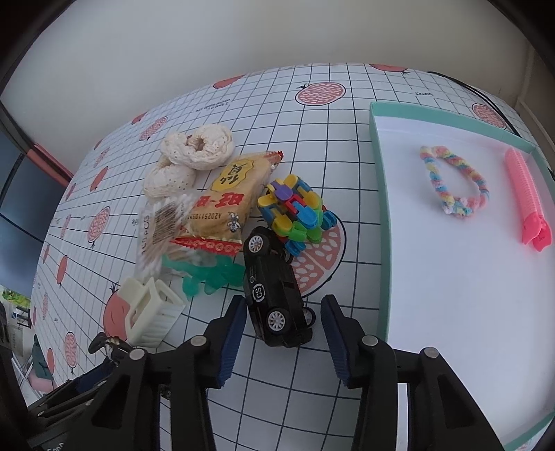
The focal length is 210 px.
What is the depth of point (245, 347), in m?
0.130
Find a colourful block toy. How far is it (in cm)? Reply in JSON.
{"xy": [291, 209], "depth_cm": 12.3}
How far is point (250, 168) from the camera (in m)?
0.147
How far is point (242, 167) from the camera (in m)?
0.150
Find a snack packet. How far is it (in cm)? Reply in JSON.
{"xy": [212, 226], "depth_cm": 12.1}
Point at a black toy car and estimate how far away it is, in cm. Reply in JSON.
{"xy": [282, 321], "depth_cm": 10.6}
